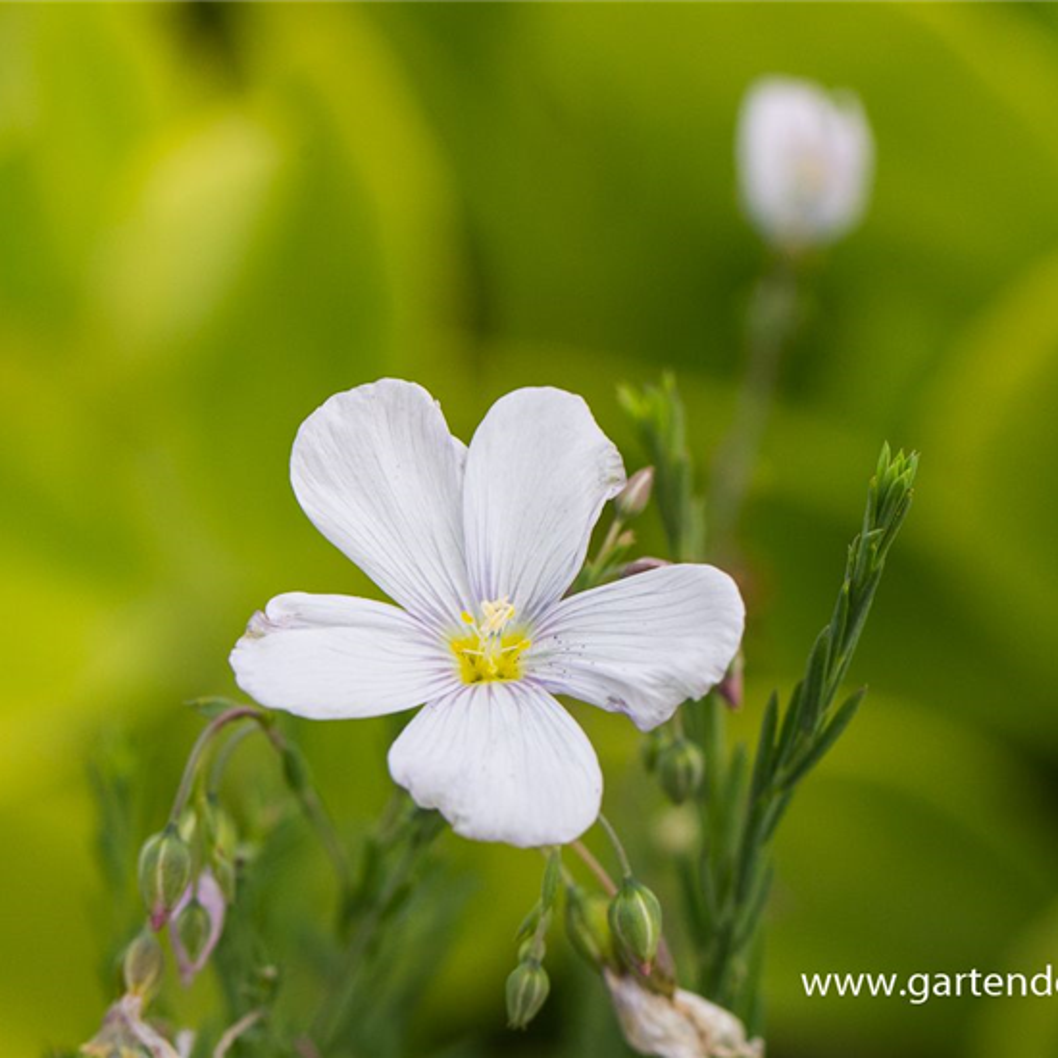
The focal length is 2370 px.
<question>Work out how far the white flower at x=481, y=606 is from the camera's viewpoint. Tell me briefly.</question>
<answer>I'd say 13 cm.</answer>
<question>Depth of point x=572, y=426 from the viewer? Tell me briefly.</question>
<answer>Roughly 12 cm from the viewpoint.</answer>
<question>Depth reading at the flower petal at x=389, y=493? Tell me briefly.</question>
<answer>13 cm or so.</answer>
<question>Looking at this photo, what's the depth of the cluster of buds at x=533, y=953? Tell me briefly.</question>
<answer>It's about 12 cm away.</answer>
